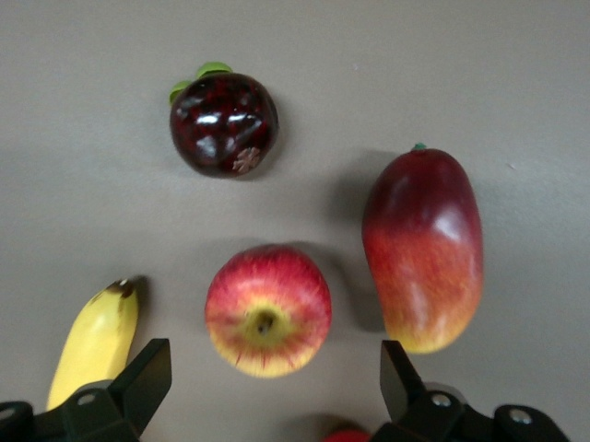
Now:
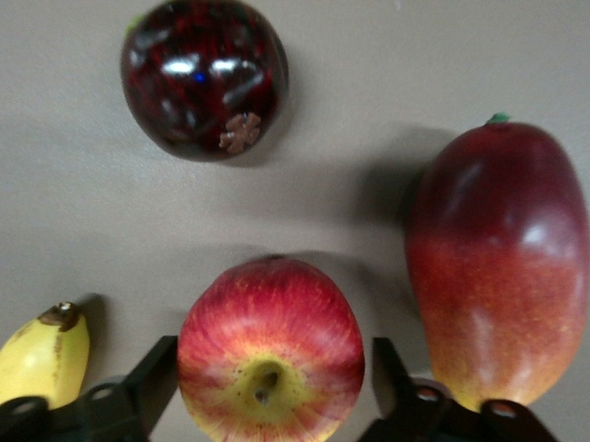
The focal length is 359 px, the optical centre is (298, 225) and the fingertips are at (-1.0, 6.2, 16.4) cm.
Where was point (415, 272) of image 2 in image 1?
[367, 251]
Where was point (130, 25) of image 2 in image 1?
[175, 91]
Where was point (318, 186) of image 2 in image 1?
[302, 194]
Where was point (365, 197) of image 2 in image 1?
[335, 201]
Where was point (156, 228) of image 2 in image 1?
[186, 226]
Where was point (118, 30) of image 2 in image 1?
[160, 87]
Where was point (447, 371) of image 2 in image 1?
[392, 320]
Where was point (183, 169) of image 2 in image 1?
[206, 184]
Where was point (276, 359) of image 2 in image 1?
[271, 305]
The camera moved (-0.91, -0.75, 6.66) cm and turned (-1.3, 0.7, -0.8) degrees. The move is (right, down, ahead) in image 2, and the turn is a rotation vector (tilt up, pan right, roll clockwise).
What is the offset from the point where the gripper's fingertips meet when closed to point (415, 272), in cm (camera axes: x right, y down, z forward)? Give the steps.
Same point in image 1: (367, 251)
Lens distortion: small
Without the rotation = (367, 251) rotated by (1.3, -0.7, 0.8) degrees = (362, 244)
Shift in x = 362 - 415 = -53 px
Pixels from centre = 362 - 298 = 64 px
Depth = (focal length × move right - pixels from centre × move ahead) / shift = (359 × (-0.91) - 64 × 6.66) / (-53) = (-326.69 - 426.24) / (-53) = -752.93 / (-53) = 14.2 cm
Right of the camera = (x - centre x) × depth / focal length = (415 - 298) × 14.2 / 359 = 4.6 cm
Down from the camera = (y - centre y) × depth / focal length = (272 - 225) × 14.2 / 359 = 1.9 cm
Offset = (right, down, depth) - fingertips = (4.6, 1.9, 14.2) - (-1.0, 6.2, 16.4) = (5.6, -4.3, -2.2) cm
If I closed now, would that point be between the fingertips? no
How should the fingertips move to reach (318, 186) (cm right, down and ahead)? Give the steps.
Same point in image 1: (302, 194)
Lens distortion: small
Without the rotation = (302, 194) rotated by (1.3, -0.7, 0.8) degrees = (298, 186)
Shift in x = 298 - 318 = -20 px
Pixels from centre = 298 - 298 = 0 px
Depth = (focal length × move right - pixels from centre × move ahead) / shift = (359 × (-0.91) - 0 × 6.66) / (-20) = (-326.69 - 0) / (-20) = -326.69 / (-20) = 16.3 cm
Right of the camera = (x - centre x) × depth / focal length = (318 - 298) × 16.3 / 359 = 0.9 cm
Down from the camera = (y - centre y) × depth / focal length = (186 - 225) × 16.3 / 359 = -1.8 cm
Offset = (right, down, depth) - fingertips = (0.9, -1.8, 16.3) - (-1.0, 6.2, 16.4) = (1.9, -8.0, -0.1) cm
If I closed now, would that point be between the fingertips? no
